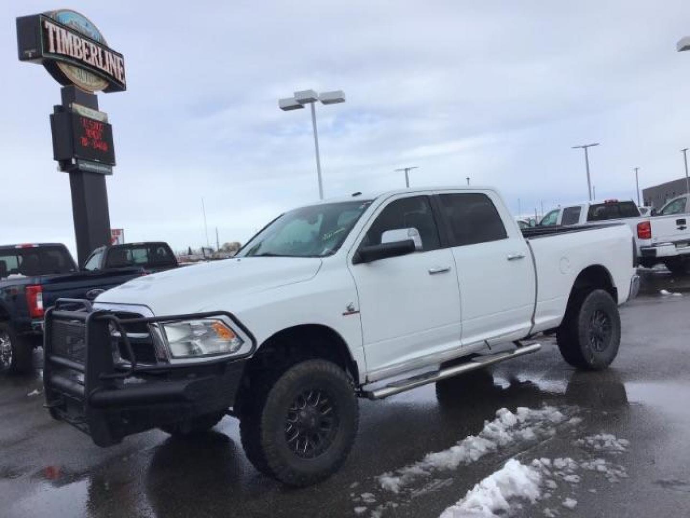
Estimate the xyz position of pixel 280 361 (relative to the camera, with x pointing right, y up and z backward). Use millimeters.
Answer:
(-438, -690, -4125)

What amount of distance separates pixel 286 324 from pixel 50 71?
51.8 feet

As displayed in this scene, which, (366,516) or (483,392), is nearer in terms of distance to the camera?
(366,516)

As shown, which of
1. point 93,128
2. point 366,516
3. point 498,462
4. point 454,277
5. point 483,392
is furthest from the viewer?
point 93,128

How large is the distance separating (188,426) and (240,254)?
1.78 metres

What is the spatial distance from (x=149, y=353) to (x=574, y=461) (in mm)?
2948

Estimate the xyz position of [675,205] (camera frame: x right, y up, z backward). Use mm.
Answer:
(8750, 1426, -16172)

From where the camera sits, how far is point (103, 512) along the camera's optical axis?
159 inches

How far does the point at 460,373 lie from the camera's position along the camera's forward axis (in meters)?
5.04

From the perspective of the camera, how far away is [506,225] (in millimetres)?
5879

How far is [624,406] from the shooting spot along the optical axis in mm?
5336

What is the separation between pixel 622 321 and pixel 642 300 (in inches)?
97.0

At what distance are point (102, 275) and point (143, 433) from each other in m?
3.67

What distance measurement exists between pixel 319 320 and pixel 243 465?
1424mm

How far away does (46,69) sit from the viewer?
55.0 ft

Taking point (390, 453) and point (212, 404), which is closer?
point (212, 404)

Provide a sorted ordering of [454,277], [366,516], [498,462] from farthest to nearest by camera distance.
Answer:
[454,277] → [498,462] → [366,516]

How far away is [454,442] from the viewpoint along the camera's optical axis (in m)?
4.78

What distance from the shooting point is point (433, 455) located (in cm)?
446

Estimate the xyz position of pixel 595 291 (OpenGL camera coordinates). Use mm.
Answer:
(2665, -344, -6508)

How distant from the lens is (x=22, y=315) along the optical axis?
8.72m

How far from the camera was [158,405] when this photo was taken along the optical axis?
142 inches

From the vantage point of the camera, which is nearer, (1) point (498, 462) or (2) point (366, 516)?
(2) point (366, 516)
